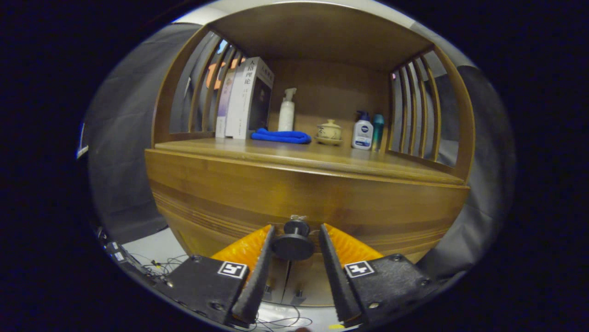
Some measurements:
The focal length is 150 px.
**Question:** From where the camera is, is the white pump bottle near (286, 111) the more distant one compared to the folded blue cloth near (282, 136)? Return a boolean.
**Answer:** True

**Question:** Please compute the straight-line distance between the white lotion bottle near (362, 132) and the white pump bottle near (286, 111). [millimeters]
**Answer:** The direct distance between the white lotion bottle near (362, 132) and the white pump bottle near (286, 111) works out to 246 mm.

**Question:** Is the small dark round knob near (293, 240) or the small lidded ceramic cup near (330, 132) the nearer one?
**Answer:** From the camera's viewpoint, the closer of the small dark round knob near (293, 240) and the small lidded ceramic cup near (330, 132) is the small dark round knob.

